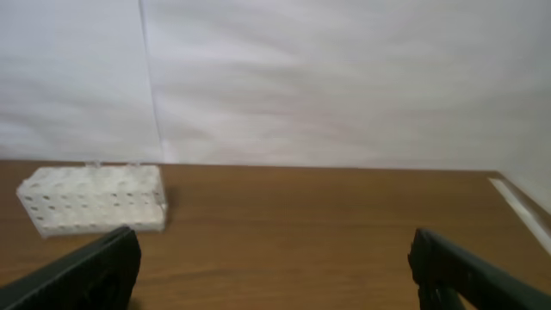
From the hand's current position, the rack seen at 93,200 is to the left.
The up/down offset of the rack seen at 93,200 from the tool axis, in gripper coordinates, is 7 inches down.
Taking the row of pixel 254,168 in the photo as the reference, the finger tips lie below it.
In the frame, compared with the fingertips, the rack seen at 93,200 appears higher.
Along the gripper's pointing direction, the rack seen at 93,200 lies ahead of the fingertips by 10 inches.
